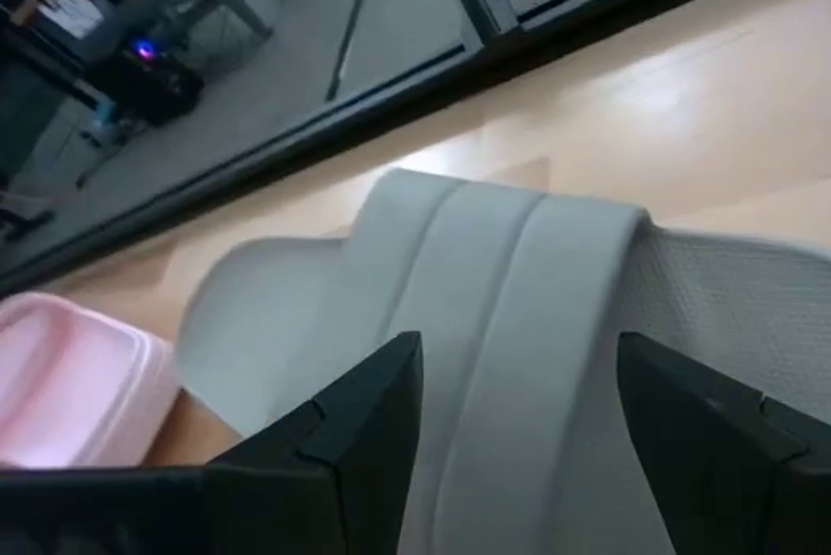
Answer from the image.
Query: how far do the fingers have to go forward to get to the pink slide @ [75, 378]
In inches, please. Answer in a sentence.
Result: For the fingertips to be even with the pink slide @ [75, 378], the arm must advance 6.1 inches.
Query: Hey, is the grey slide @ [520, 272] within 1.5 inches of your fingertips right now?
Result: Yes.
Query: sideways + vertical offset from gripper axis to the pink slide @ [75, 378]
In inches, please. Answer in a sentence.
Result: Along its own axes, the gripper should go toward the pink slide @ [75, 378] by 9.5 inches left and 4.3 inches down.
